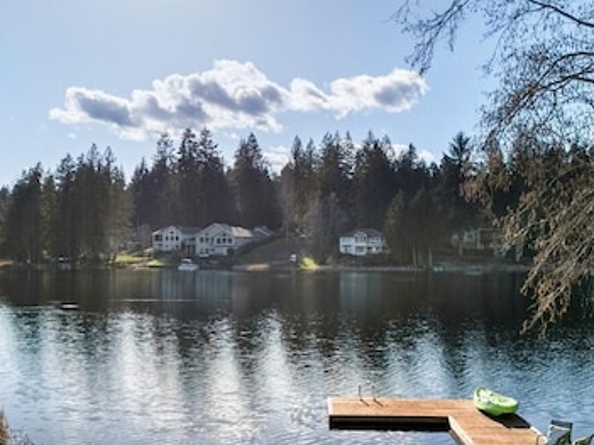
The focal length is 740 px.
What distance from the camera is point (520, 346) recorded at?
32887 millimetres

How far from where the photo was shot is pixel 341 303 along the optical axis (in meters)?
52.8

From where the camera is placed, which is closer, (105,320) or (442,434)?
(442,434)

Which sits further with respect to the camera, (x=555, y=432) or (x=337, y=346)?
(x=337, y=346)

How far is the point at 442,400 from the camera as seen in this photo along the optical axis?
21.3 m

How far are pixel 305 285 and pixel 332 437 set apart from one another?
55024mm

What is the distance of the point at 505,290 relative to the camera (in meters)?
63.7

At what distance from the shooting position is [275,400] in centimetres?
2261

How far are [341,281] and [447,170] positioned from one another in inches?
625

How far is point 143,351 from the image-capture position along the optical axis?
104 feet

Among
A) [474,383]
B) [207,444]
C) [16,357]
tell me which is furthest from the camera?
[16,357]

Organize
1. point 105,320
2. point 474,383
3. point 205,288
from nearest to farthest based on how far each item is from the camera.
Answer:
point 474,383, point 105,320, point 205,288

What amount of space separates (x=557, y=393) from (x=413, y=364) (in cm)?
650

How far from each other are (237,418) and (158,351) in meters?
12.5

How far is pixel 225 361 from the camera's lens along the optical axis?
2967cm

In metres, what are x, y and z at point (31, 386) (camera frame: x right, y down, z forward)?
(-8.93, 5.52, 24.46)

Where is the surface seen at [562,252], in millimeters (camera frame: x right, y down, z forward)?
(3761, 439, 10519)

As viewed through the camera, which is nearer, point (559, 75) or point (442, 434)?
point (559, 75)

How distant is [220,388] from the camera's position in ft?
80.4

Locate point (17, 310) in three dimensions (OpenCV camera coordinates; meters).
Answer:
(-17.89, 5.65, 46.79)

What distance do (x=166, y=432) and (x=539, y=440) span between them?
9.10 m

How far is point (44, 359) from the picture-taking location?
29407mm

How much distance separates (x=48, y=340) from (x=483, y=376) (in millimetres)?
20068
